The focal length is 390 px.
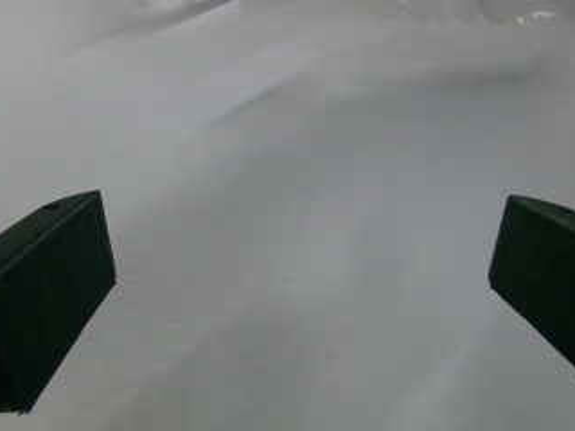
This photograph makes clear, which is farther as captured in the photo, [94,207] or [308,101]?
[308,101]

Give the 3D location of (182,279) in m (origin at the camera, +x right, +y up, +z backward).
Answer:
(-0.041, -0.025, -0.151)

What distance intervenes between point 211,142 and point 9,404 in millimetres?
149

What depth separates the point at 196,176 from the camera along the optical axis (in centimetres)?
18.0

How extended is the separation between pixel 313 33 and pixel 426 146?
113 millimetres

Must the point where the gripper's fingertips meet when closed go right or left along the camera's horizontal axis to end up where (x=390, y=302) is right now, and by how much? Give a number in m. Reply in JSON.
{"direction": "right", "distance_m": 0.032}

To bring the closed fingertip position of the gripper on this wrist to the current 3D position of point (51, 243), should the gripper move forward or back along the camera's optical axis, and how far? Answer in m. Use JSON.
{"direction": "back", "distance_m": 0.042}

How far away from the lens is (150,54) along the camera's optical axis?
9.25 inches

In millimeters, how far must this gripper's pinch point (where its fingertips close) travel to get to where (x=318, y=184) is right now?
70

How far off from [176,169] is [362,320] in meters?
0.107

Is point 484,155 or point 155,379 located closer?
point 155,379

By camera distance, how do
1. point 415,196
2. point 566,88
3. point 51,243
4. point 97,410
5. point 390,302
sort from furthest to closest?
point 566,88, point 415,196, point 390,302, point 97,410, point 51,243

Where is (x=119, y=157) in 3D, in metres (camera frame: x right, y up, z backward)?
(-0.082, 0.028, -0.187)

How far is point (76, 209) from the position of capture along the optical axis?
0.256ft

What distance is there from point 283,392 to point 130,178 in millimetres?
116

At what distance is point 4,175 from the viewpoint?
0.179m

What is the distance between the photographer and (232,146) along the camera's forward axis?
7.55 inches

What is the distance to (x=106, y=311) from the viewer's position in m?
0.143

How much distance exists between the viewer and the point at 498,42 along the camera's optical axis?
247 millimetres

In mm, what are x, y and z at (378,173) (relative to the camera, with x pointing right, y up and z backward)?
(42, 20, -184)

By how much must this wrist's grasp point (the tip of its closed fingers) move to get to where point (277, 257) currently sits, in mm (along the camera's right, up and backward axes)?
(-10, -15, -45)

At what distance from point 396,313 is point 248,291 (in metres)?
0.055

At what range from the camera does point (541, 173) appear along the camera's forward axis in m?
0.186

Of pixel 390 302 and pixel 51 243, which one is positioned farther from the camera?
pixel 390 302

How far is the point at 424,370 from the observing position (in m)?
0.134

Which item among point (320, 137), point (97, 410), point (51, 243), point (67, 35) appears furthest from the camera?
point (67, 35)

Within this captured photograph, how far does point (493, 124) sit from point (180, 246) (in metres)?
0.168
